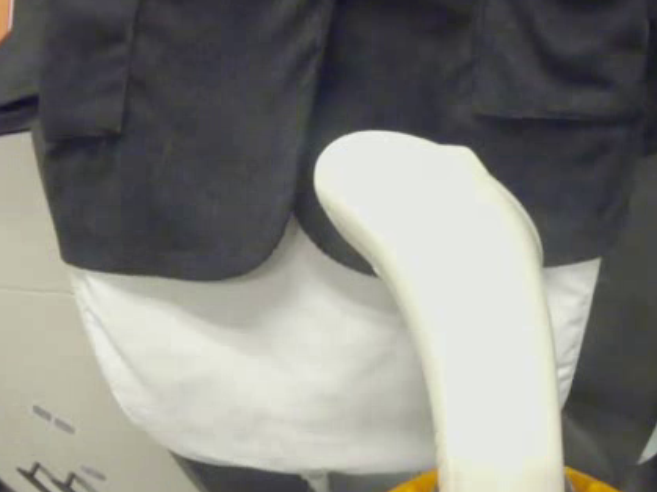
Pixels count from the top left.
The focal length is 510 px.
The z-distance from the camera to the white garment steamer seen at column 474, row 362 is 114 millimetres.
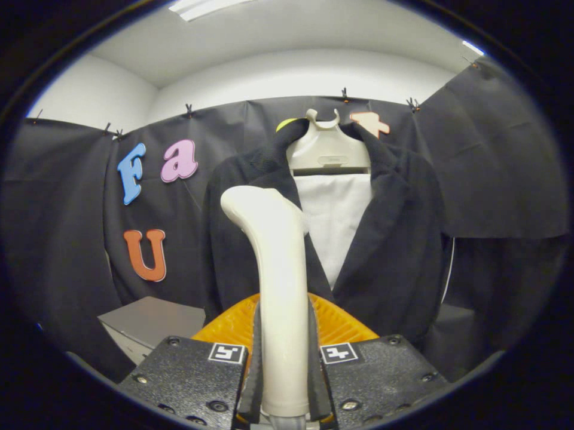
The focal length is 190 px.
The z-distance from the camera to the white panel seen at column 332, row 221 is 267 millimetres.
